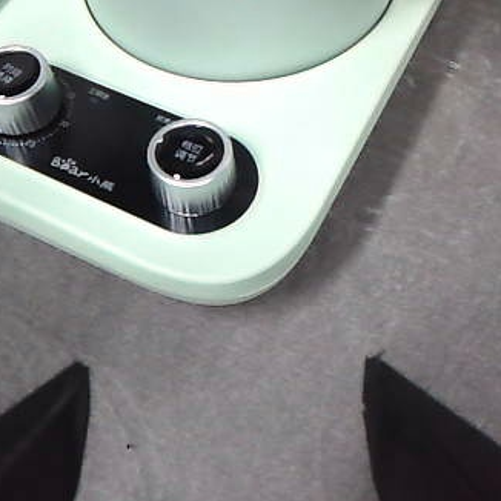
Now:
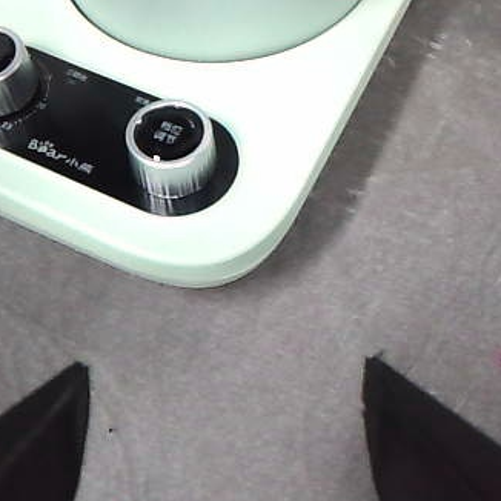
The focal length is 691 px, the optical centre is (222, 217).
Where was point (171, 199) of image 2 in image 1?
[191, 217]
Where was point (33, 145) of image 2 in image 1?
[55, 162]
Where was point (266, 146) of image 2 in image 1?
[285, 165]
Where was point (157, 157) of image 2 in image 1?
[177, 176]
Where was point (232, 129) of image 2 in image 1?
[252, 148]
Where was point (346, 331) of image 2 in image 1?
[364, 350]
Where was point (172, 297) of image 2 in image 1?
[191, 314]
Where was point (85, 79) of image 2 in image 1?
[107, 97]
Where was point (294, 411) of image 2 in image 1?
[311, 430]
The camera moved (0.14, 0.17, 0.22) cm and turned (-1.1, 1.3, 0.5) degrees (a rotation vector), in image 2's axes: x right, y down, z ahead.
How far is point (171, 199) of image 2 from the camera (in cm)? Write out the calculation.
In image 1: (191, 217)
Lens distortion: small
Without the rotation = (191, 217) rotated by (1.1, -1.3, -0.5) degrees = (175, 204)
Parallax in y = 204 − 199 = 5 px, too small to triangulate
Depth ≈ 26.6 cm
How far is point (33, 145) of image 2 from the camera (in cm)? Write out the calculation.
In image 1: (55, 162)
Lens distortion: small
Without the rotation = (55, 162) rotated by (1.1, -1.3, -0.5) degrees = (37, 150)
Parallax in y = 150 − 145 = 5 px, too small to triangulate
Depth ≈ 28.1 cm
